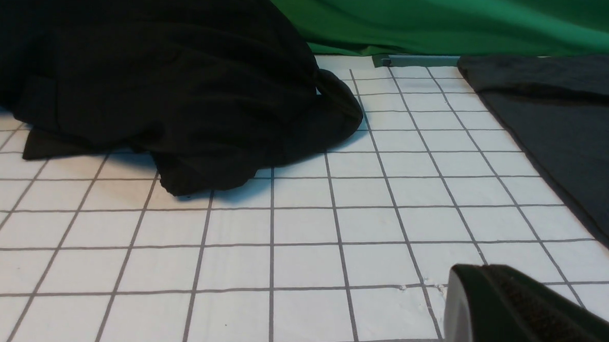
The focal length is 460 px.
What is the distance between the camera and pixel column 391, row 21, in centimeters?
59.8 cm, roughly.

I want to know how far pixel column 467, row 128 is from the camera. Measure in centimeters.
Pixel column 467, row 128 sits about 45.9 cm away.

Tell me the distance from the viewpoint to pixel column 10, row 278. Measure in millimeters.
285 mm, roughly.

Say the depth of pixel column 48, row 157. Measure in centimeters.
Approximately 39.3 cm.

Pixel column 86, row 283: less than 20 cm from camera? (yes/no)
No.

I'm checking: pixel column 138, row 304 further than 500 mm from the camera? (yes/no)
No.

